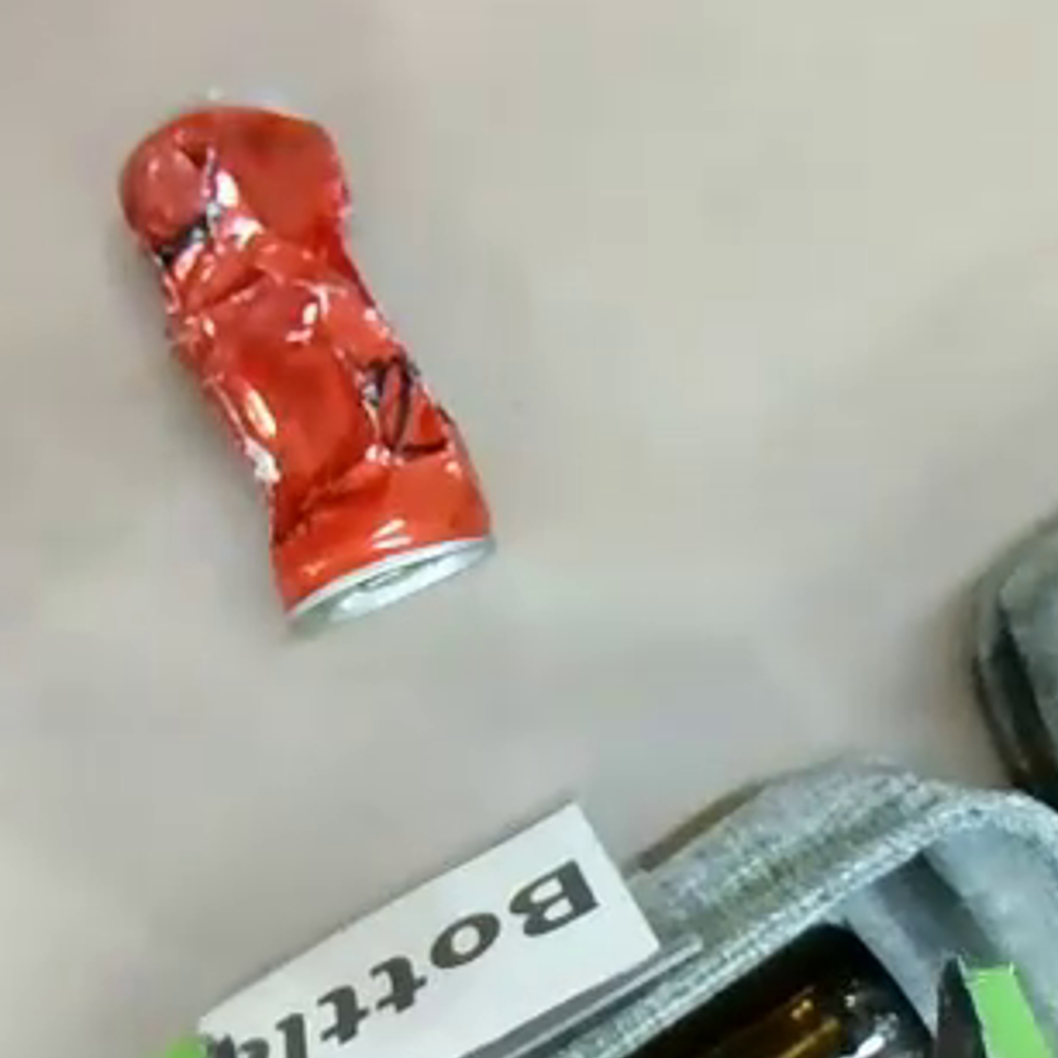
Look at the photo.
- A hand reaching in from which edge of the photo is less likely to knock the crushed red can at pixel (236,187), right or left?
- right
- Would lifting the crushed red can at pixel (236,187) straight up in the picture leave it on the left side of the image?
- yes
